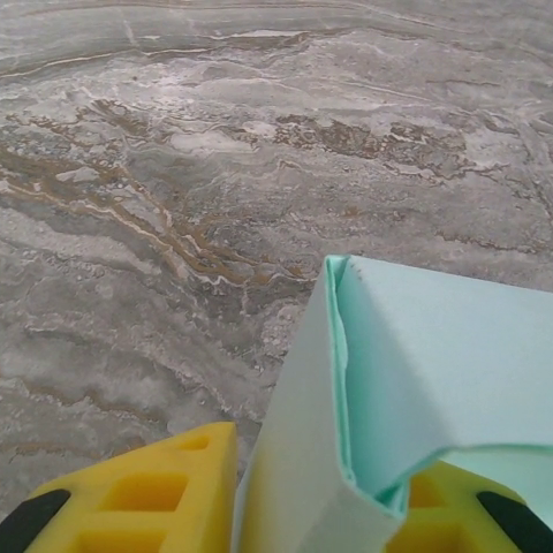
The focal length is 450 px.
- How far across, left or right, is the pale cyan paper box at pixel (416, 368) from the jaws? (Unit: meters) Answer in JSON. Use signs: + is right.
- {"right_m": 0.022}
